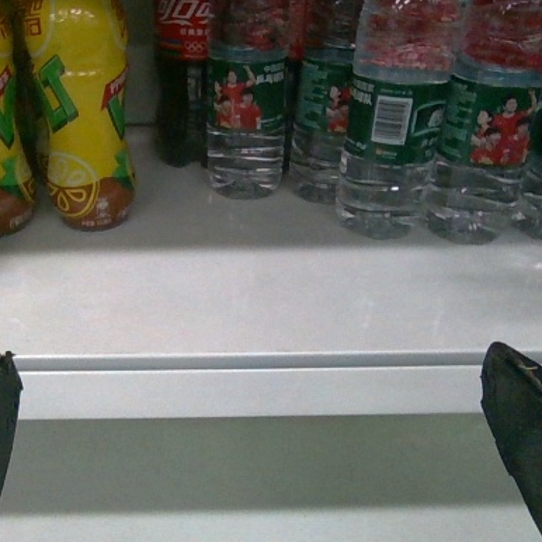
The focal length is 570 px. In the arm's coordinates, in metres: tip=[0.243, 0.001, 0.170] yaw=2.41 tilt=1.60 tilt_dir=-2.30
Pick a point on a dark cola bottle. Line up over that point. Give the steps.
Dark cola bottle: at (181, 44)
Spot straight below the gripper: below the image
Offset right in the image ≈ -0.018 m
Offset up in the image ≈ 0.412 m
Image right, in the arm's axes = (cos(yaw), sin(yaw)) = (cos(2.41), sin(2.41)) = (-0.744, 0.668)
Image up, in the arm's axes = (-sin(yaw), cos(yaw)) = (-0.668, -0.744)
Move = offset right × image right + offset up × image up = -0.018 × (-0.744, 0.668) + 0.412 × (-0.668, -0.744) = (-0.262, -0.319) m
Target = tip + move = (0.243, 0.001) + (-0.262, -0.319) = (-0.019, -0.318) m
Length of the move = √((-0.262)² + (-0.319)²) = 0.413 m
Lined up before the move (within 0.02 m)? 0.413 ≥ 0.02, so no
